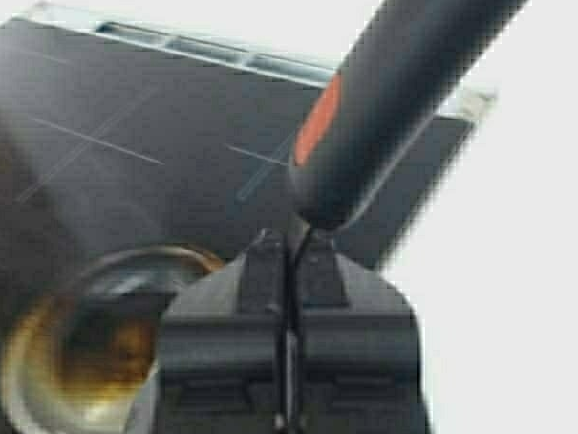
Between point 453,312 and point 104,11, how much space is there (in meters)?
0.729

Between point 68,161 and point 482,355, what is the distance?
1.633ft

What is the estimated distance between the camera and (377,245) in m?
0.569

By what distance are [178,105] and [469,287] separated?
16.54 inches

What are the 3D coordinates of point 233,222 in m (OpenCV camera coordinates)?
(-0.055, 0.005, 0.611)

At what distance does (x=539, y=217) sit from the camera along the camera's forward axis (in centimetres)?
57.3

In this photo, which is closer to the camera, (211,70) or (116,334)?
(116,334)

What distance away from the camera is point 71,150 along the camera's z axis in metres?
0.726

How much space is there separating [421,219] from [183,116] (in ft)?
1.054

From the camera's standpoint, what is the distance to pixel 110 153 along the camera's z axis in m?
0.711

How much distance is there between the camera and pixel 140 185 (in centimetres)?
66.6

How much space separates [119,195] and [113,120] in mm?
138

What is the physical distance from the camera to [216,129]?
71.6 cm

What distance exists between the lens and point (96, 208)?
25.64 inches

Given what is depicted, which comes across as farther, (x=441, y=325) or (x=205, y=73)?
(x=205, y=73)

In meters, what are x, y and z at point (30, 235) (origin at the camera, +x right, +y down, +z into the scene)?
(-0.264, 0.019, 0.637)

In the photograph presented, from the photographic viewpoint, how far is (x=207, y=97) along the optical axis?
2.501 ft

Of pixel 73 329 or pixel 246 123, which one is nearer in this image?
pixel 73 329

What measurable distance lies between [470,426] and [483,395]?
28mm

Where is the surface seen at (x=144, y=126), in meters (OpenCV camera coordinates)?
(-0.172, -0.108, 0.738)

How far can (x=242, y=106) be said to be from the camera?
74.0 cm
